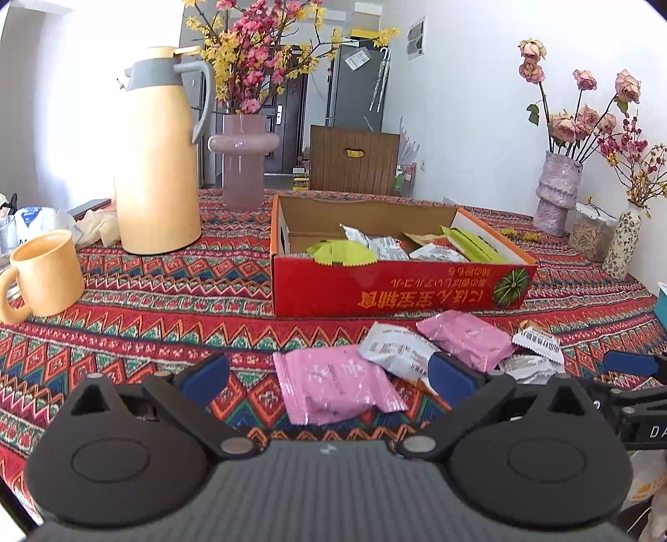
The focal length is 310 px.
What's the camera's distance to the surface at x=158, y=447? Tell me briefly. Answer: Roughly 5.2 cm.
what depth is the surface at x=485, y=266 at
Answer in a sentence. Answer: It's roughly 31.7 cm from the lens.
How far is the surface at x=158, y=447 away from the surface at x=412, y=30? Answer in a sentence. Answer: It's about 287.3 cm.
